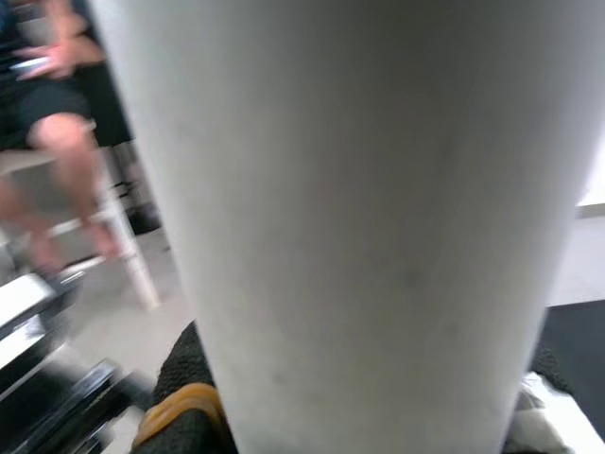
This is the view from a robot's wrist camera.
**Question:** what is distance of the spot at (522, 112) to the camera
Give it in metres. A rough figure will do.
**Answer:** 0.04 m

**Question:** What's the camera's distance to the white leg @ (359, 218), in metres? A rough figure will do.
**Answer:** 0.04 m

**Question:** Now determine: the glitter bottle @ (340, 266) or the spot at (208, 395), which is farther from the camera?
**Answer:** I can't tell, because I don't see any glitter bottle.

